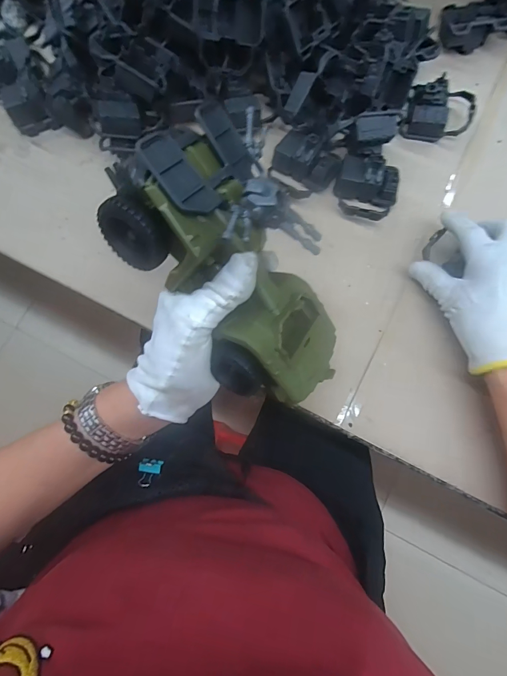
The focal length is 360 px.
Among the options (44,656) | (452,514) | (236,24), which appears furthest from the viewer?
(452,514)

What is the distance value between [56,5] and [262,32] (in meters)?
0.216

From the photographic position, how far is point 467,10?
43.9 centimetres

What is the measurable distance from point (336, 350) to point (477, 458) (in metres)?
0.164

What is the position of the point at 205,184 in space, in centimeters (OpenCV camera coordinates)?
(-2.5, -8.2, 19.2)

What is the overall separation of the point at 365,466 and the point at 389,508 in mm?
774

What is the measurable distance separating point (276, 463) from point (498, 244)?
343 millimetres

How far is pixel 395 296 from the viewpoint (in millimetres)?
376

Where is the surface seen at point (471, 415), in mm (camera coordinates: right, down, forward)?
(210, 74, 345)

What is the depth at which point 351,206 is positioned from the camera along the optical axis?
0.379 meters

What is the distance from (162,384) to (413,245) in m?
0.307

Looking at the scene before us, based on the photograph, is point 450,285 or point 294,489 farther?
point 294,489

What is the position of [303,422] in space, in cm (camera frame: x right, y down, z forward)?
(6.6, 11.2, 47.4)

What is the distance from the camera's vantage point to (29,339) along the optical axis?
108.0 centimetres

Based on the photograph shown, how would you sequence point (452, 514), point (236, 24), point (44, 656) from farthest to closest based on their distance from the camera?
point (452, 514)
point (236, 24)
point (44, 656)

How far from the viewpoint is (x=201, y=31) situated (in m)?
0.349

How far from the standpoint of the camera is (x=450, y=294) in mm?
339

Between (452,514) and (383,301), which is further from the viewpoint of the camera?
(452,514)

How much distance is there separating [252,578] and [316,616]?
0.138 ft

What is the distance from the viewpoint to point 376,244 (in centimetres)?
39.3

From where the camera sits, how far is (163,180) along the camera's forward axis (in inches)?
6.98

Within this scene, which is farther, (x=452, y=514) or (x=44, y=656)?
(x=452, y=514)

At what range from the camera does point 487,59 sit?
0.439 meters
